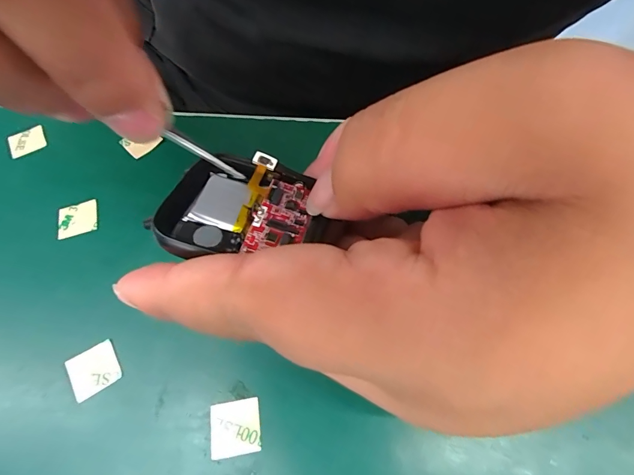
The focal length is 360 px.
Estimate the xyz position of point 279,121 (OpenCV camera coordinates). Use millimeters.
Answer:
(-18, -55, 173)

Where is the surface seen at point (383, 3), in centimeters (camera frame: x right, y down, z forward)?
(3.3, -11.5, 17.5)

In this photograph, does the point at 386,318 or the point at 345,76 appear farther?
the point at 345,76

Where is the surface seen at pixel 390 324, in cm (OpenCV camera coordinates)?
(1.1, 1.4, 5.6)

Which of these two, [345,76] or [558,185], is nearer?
[558,185]

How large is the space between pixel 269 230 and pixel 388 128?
45 millimetres

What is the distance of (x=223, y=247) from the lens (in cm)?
9.3

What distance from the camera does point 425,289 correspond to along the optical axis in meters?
0.06

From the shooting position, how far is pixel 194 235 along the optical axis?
9.4 centimetres

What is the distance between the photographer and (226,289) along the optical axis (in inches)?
2.88

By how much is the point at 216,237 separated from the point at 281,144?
0.317ft

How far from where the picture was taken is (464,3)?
16.7 centimetres

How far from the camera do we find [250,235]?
98 millimetres

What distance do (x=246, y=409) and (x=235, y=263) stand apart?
0.06 metres

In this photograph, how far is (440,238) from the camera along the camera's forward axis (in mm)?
62

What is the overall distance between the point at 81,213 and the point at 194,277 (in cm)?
10.8

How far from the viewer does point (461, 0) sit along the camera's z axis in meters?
0.17

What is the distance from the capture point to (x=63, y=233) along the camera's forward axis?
15.3 centimetres
